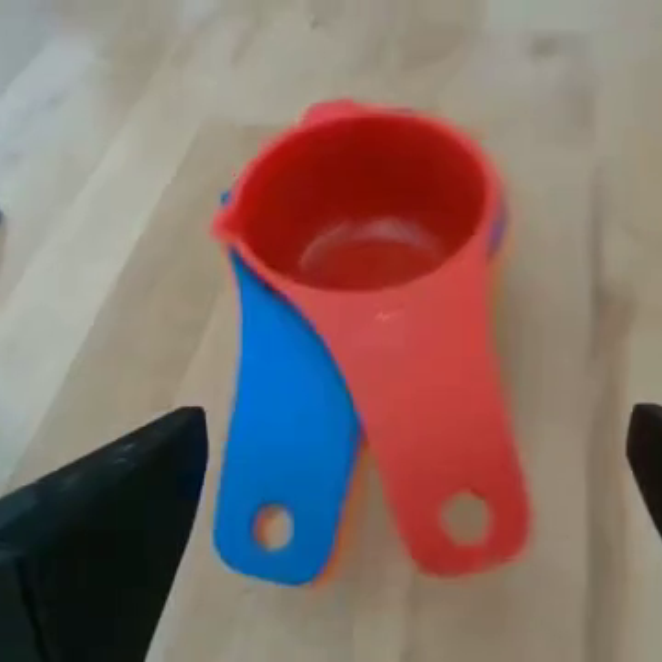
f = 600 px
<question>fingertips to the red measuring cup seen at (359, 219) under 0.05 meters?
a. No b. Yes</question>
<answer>a</answer>
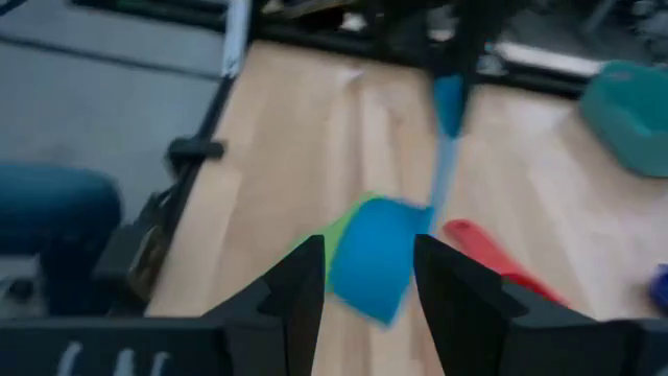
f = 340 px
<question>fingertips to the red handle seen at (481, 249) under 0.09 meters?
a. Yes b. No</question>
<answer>b</answer>
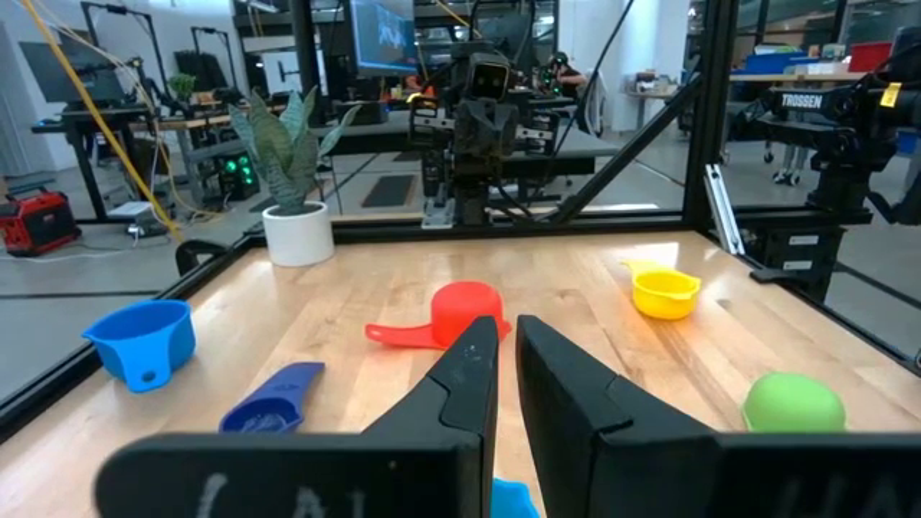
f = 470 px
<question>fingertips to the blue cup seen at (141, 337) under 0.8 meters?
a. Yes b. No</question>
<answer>a</answer>
